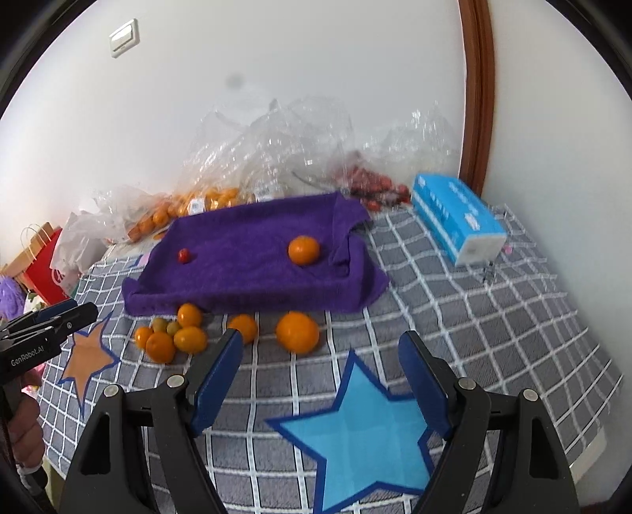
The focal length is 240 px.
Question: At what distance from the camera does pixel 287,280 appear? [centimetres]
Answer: 31.2cm

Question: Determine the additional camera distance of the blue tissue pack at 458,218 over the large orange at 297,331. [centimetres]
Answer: 5.2cm

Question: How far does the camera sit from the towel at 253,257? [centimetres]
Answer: 35.2cm

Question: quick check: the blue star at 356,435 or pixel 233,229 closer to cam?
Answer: the blue star at 356,435

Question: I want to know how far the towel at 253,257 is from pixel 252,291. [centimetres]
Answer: 10.0cm

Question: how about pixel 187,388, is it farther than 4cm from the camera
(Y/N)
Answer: Y

